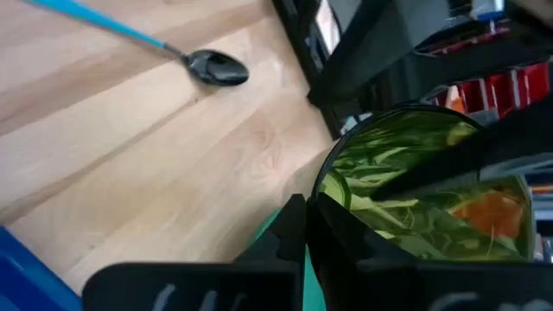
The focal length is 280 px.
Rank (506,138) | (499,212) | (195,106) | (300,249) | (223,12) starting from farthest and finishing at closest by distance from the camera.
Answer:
1. (223,12)
2. (195,106)
3. (499,212)
4. (506,138)
5. (300,249)

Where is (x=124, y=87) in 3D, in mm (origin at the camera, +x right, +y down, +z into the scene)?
(-128, -58, 232)

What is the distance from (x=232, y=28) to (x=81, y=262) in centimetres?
28.6

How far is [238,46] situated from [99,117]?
7.48 inches

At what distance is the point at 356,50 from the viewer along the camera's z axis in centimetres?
11.0

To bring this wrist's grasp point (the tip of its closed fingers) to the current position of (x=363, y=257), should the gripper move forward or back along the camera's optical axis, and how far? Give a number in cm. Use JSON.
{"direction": "back", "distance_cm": 5.0}

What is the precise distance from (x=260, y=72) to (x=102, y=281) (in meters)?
0.36

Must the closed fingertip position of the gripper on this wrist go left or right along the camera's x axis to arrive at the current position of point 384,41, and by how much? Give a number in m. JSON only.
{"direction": "right", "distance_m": 0.033}

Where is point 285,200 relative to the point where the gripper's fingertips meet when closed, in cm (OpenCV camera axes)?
(0.0, 3.9, 25.6)

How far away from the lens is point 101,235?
0.667 ft

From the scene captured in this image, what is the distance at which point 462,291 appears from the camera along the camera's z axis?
1.39 inches

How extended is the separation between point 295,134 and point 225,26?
0.17 meters

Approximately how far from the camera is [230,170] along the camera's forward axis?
30.4 cm

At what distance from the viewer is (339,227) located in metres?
0.07

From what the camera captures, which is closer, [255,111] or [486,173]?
[486,173]

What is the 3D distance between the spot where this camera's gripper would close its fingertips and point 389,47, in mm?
75

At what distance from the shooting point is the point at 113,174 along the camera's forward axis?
21.5 centimetres

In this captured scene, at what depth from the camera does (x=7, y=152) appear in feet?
0.56

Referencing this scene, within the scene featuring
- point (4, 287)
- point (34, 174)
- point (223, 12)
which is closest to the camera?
point (4, 287)

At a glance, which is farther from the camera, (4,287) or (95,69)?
(95,69)

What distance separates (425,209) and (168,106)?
0.23m

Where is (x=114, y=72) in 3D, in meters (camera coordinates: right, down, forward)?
(-0.134, -0.069, 0.228)

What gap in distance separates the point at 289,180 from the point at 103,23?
0.26m

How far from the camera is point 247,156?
12.85 inches

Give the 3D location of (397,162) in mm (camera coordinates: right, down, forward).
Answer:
(61, 3, 143)

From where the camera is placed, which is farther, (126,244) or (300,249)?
(126,244)

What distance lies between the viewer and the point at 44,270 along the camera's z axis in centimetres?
16.3
